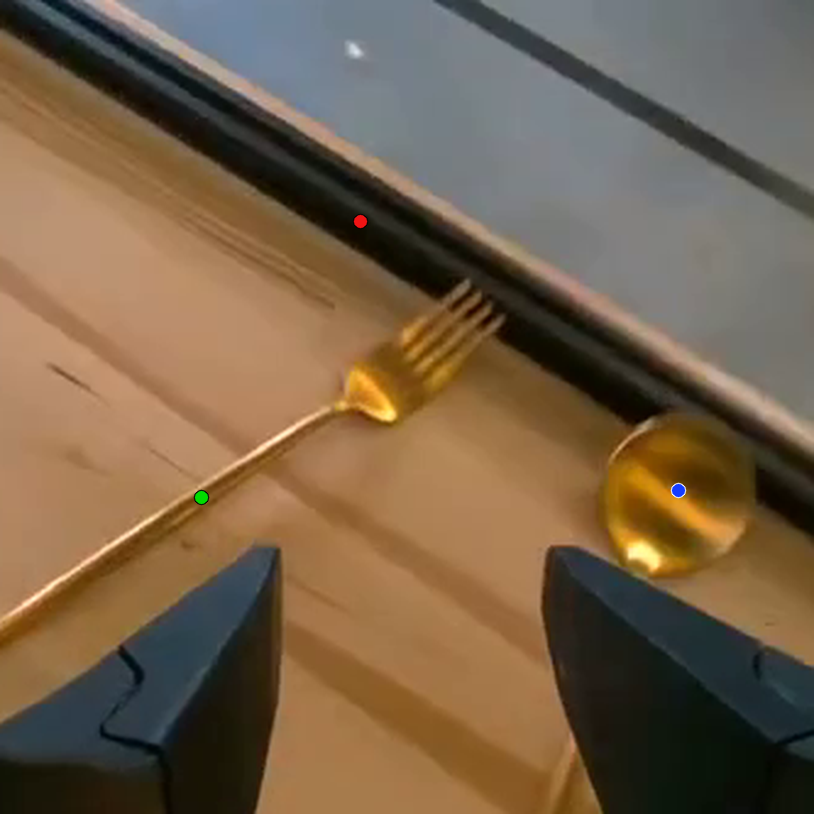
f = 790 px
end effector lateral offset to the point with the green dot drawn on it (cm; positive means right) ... -6
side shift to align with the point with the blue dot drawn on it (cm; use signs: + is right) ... +10
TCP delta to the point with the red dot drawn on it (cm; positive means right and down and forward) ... (-1, -3, +22)
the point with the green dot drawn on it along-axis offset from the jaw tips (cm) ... 14
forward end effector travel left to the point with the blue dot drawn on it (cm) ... 15
